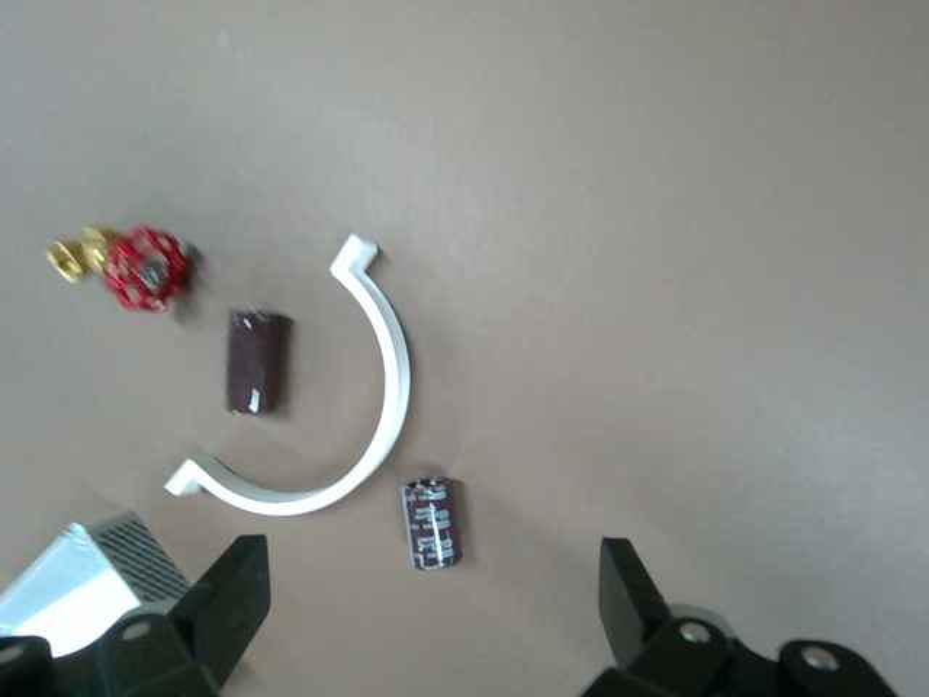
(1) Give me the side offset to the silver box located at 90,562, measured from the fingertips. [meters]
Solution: Left 0.222 m.
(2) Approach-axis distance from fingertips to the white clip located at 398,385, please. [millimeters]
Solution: 157 mm.
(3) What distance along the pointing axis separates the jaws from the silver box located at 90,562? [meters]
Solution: 0.171 m.
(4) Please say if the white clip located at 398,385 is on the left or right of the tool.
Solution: Left.
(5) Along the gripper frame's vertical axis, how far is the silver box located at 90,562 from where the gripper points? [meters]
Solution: Down 0.081 m.
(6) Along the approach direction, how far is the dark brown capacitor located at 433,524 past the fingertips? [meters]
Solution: 0.146 m.
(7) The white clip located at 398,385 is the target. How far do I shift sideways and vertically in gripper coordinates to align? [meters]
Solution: Left 0.030 m, up 0.031 m.
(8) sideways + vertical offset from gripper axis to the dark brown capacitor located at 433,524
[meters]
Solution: Left 0.010 m, down 0.046 m.
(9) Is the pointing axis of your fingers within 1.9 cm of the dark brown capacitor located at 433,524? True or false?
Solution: False.
